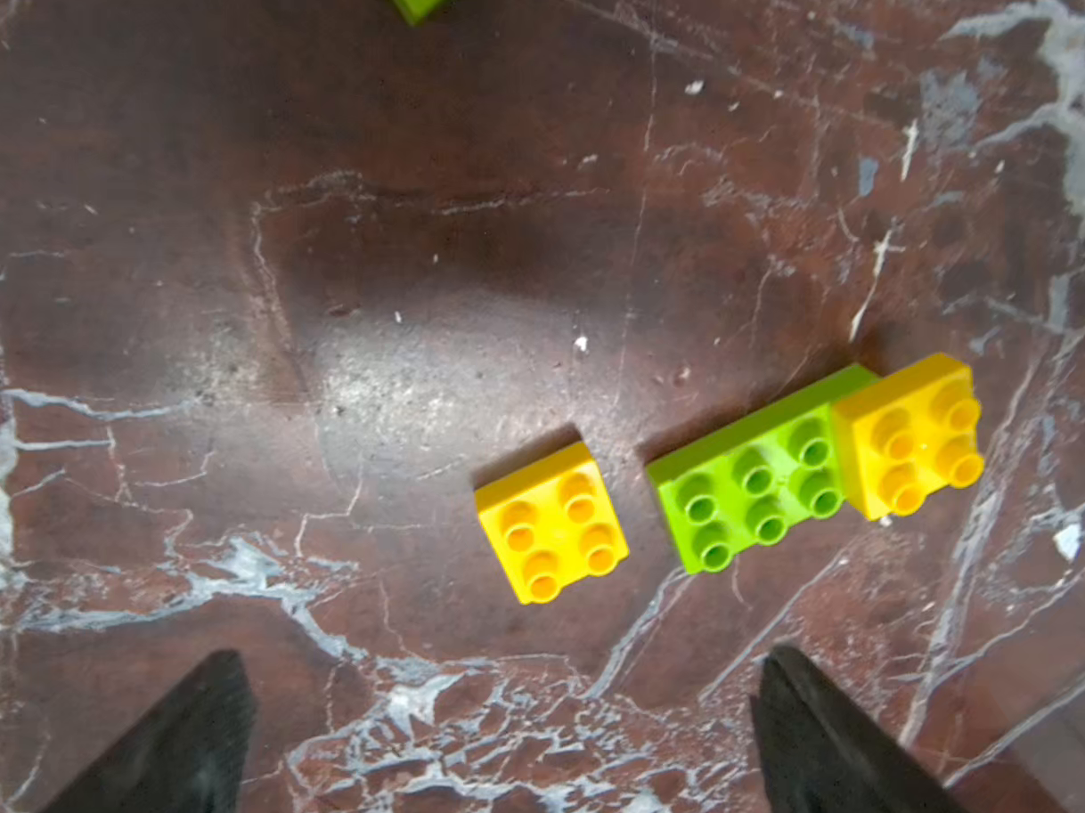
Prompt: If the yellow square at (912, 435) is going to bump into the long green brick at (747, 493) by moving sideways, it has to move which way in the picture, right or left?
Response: left

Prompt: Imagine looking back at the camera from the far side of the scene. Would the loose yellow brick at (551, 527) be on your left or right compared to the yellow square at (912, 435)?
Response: right

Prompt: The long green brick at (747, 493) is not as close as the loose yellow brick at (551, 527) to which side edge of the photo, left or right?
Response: left

